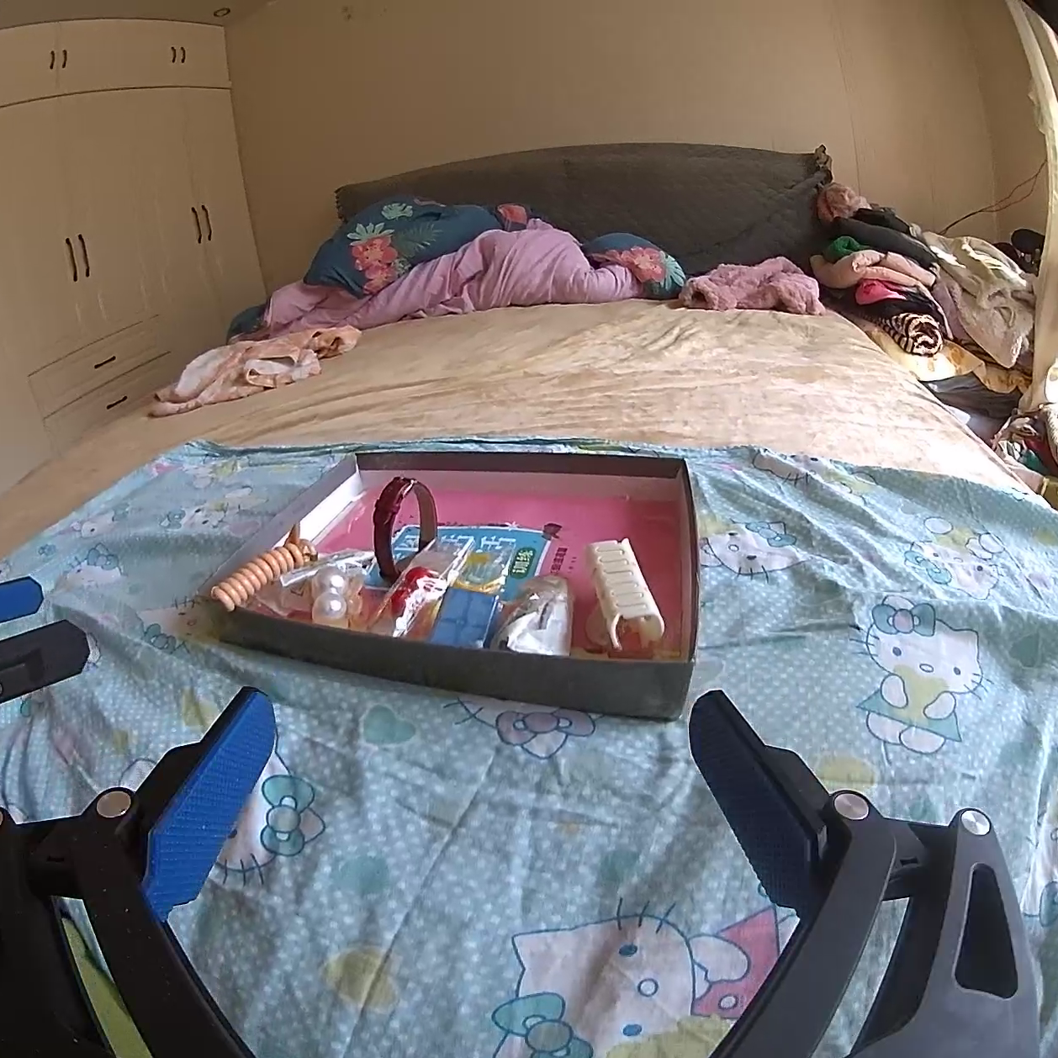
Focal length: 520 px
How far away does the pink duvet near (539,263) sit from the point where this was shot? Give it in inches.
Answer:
53.0in
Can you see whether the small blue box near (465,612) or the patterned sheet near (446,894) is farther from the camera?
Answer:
the small blue box
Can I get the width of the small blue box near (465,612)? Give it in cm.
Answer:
2.8cm
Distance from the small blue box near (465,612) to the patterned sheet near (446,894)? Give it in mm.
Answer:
141mm
